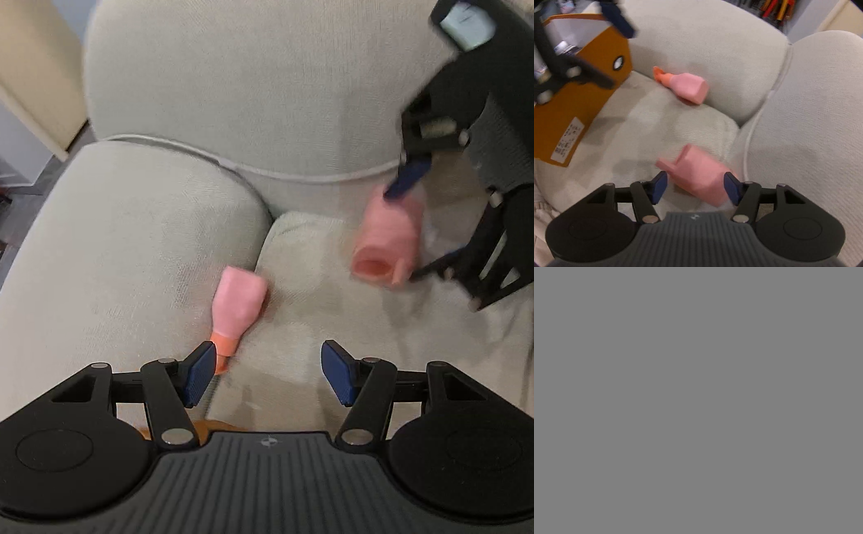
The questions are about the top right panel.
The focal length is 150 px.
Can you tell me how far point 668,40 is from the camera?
28.1 cm

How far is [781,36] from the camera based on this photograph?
0.959ft

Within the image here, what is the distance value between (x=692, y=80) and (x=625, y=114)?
0.135 m

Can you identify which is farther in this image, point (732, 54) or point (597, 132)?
point (732, 54)

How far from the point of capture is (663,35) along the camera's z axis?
0.918 ft

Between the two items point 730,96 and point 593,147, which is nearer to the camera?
point 593,147

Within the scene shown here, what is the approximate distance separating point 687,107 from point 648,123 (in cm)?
7.9

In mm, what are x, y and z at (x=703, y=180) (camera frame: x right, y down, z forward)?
(7, 53, 193)

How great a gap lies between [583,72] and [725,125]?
0.253 meters

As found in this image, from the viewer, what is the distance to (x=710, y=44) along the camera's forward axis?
28.4 centimetres

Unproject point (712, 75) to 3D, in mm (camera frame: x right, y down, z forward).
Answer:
(30, -129, 292)

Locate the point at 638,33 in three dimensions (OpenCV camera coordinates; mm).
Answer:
(-138, -248, 279)

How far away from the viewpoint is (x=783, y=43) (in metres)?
0.288

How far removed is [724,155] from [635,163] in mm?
150

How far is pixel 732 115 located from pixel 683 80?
0.418ft

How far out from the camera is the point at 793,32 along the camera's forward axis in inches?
46.74

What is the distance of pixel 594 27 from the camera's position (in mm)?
192

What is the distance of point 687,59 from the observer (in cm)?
28.8

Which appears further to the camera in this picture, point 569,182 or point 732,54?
point 732,54

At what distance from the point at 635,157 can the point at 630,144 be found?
23mm

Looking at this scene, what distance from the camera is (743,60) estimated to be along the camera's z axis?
0.287 m
